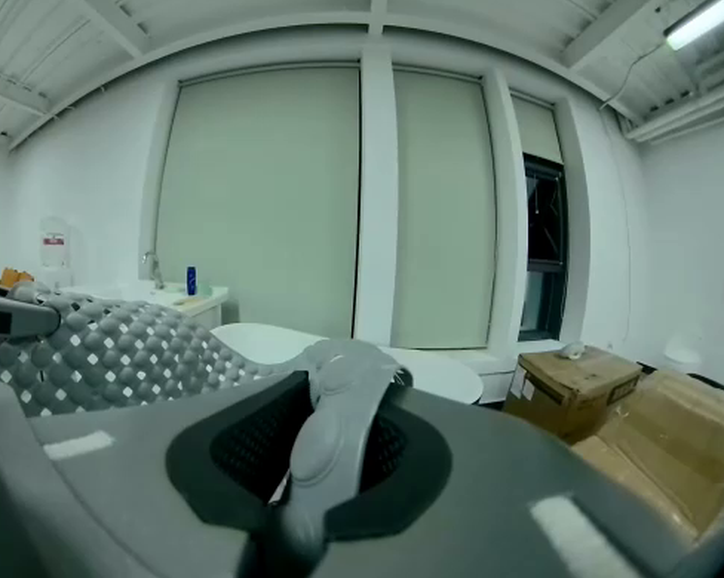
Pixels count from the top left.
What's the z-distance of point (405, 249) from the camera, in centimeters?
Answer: Around 134.3 centimeters.
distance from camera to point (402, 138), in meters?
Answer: Around 1.239 meters.
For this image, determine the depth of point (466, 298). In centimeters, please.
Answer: Around 142.9 centimeters.
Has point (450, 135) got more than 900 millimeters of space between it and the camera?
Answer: Yes.
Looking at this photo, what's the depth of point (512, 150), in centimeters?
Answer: Around 115.3 centimeters.
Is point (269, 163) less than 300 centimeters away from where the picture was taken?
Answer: Yes.
